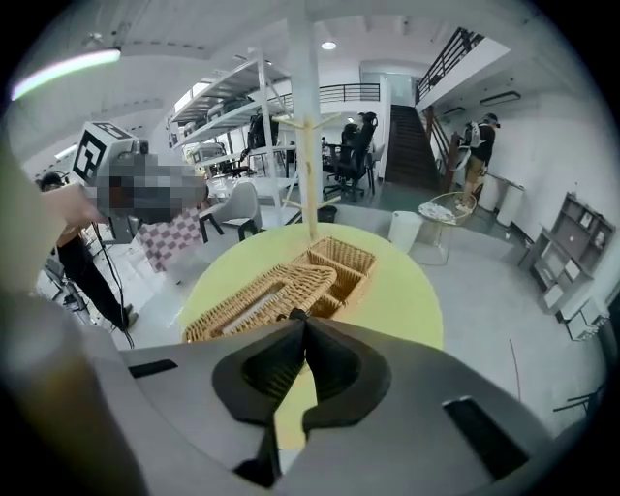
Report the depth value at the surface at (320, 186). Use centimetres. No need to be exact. It's 182 centimetres away.
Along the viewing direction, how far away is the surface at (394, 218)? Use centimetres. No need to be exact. About 134 centimetres.
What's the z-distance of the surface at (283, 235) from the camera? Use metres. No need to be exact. Depth: 0.51 metres.
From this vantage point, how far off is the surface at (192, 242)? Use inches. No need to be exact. Roughly 52 inches.
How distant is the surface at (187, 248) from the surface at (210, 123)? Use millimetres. They're about 1386 millimetres apart.
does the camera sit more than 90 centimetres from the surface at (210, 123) yes
